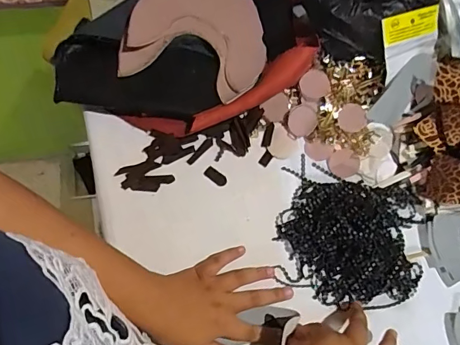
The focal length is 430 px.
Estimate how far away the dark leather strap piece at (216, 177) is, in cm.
49.1
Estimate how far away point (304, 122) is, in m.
0.501
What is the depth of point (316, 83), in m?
0.503
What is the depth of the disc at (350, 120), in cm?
50.3
